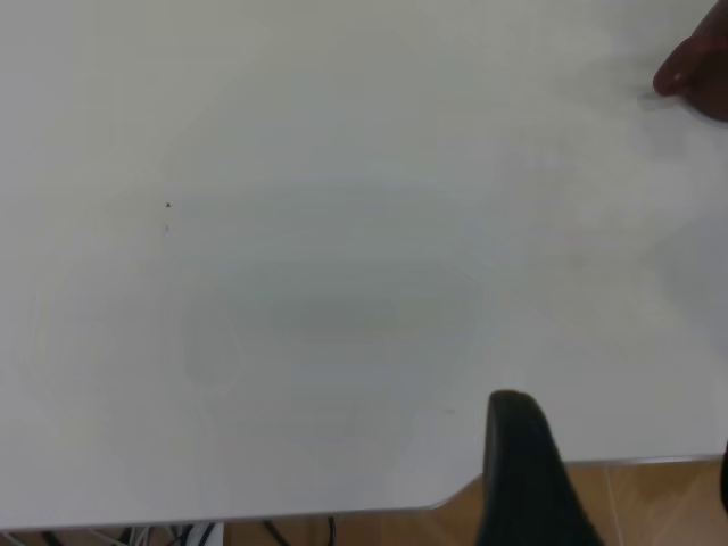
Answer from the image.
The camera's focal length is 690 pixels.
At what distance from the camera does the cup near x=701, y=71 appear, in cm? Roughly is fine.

56 cm

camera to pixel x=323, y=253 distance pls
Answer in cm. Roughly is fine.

53 cm

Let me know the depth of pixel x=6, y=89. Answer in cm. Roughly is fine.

59 cm

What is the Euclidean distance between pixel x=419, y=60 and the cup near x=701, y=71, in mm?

228 mm

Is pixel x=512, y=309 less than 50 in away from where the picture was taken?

yep

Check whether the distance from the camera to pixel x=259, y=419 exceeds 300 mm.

yep

